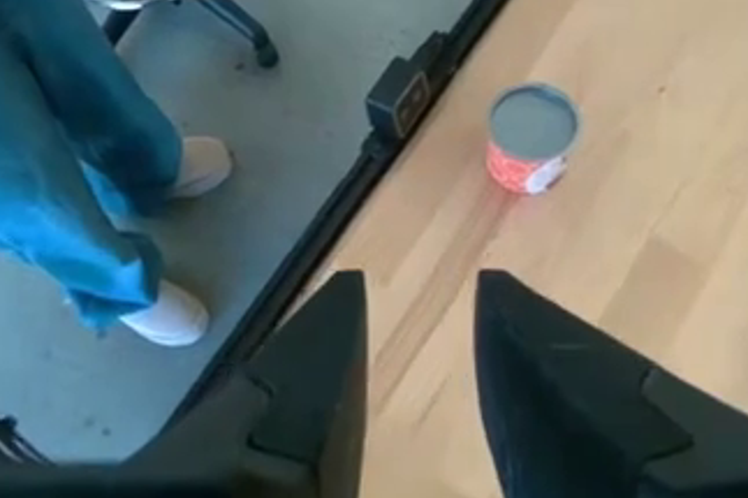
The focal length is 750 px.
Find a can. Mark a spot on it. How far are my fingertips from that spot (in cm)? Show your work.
Where the fingertips would meet: at (406, 311), depth ≈ 10.9 cm
Can: at (536, 116), depth ≈ 53.7 cm
Forward = object depth − fingertip depth = 53.7 − 10.9 = 42.8 cm
Right of the fingertips ≈ 13.5 cm
Down from the fingertips ≈ -6.6 cm
Total distance = √(forward² + right² + down²) = √(42.8² + 13.5² + (-6.6)²) = 45.4 cm
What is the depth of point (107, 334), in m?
1.417
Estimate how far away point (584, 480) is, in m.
0.069
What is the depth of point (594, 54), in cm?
61.2
